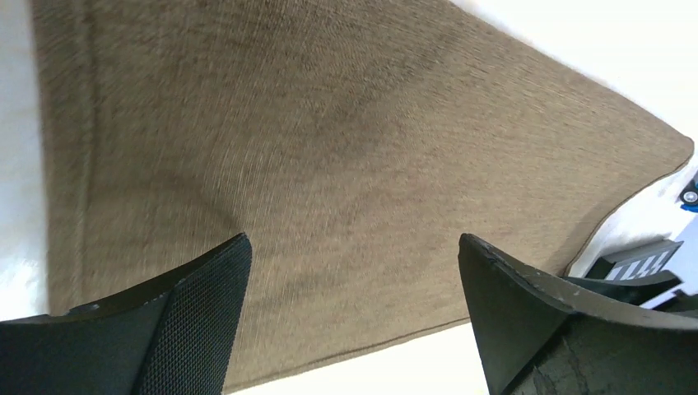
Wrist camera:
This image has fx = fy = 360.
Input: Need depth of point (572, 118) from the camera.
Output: 25.5 cm.
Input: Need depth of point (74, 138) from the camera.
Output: 10.8 cm.
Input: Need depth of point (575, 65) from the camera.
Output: 22.3 cm.
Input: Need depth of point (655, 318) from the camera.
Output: 6.6 cm.
